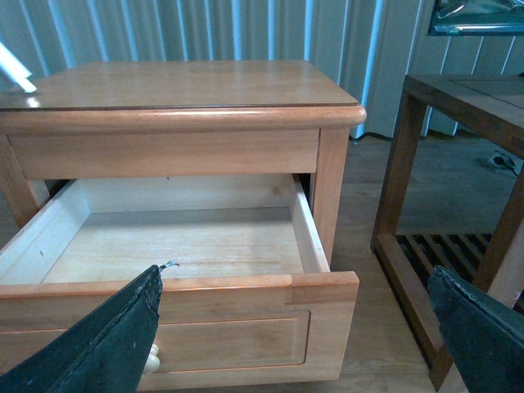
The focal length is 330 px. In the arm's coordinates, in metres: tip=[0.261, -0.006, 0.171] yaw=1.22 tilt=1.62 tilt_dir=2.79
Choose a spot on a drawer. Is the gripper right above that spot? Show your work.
Drawer: at (181, 246)
Where the gripper would land: below the image
Gap right in the image ≈ -0.131 m
Gap up in the image ≈ 0.308 m
Image right, in the arm's axes = (cos(yaw), sin(yaw)) = (cos(1.22), sin(1.22)) = (0.344, 0.939)
Image up, in the arm's axes = (-sin(yaw), cos(yaw)) = (-0.939, 0.344)
Move = gap right × image right + gap up × image up = -0.131 × (0.344, 0.939) + 0.308 × (-0.939, 0.344) = (-0.334, -0.017) m
Target = tip + move = (0.261, -0.006) + (-0.334, -0.017) = (-0.073, -0.023) m
Distance to move = √((-0.334)² + (-0.017)²) = 0.334 m
Lined up (within 0.02 m)? 0.334 ≥ 0.02, so no
